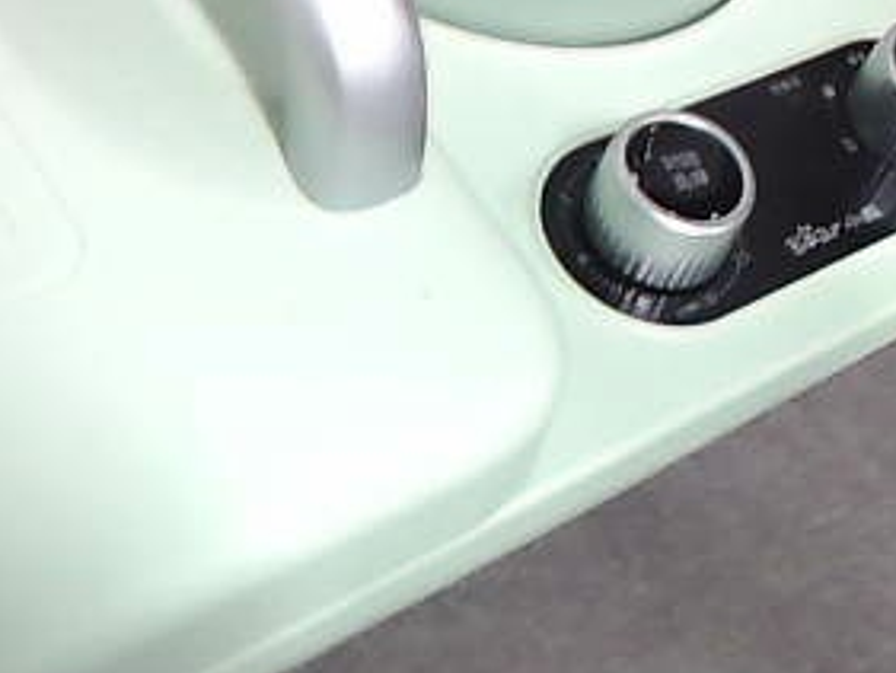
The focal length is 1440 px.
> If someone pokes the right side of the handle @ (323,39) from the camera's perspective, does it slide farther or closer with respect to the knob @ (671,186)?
farther
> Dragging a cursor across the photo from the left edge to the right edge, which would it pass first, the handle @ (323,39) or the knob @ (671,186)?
the handle
